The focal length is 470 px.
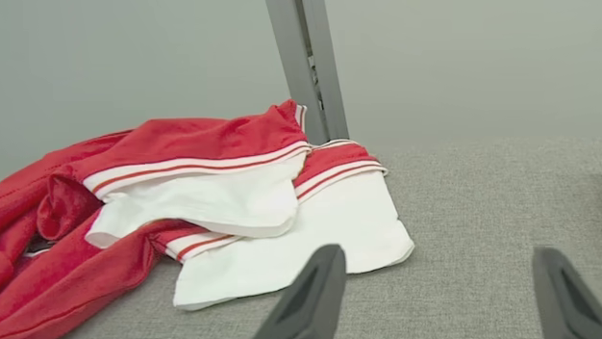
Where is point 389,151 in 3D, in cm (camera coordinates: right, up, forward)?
(7.7, 1.6, 41.2)

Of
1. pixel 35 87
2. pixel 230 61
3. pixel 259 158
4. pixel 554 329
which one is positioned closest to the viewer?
pixel 554 329

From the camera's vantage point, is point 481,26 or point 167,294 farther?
point 481,26

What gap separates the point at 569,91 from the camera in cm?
63.3

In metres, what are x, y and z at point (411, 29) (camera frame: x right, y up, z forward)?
(0.152, 0.195, 0.665)

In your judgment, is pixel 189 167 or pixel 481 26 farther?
pixel 481 26

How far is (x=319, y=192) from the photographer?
34.5cm

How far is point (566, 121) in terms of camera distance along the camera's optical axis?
2.142ft

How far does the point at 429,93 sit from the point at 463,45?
0.277 feet

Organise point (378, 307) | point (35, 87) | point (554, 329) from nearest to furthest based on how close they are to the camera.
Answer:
point (554, 329) → point (378, 307) → point (35, 87)

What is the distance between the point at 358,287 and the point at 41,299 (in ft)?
0.541

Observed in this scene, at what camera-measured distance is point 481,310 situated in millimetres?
221

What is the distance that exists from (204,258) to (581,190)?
0.822 feet

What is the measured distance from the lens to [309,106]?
0.762 meters

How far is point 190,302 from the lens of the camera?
27.2 centimetres

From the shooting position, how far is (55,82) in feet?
2.819

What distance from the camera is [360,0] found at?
668 millimetres

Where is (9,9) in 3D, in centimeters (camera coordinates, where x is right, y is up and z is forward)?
(-41.3, 22.9, 81.9)

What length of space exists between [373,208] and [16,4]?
0.714 meters

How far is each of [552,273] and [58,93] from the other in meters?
0.900

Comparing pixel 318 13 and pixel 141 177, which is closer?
pixel 141 177

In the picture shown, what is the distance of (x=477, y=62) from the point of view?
2.152 ft

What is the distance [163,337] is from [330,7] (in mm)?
537
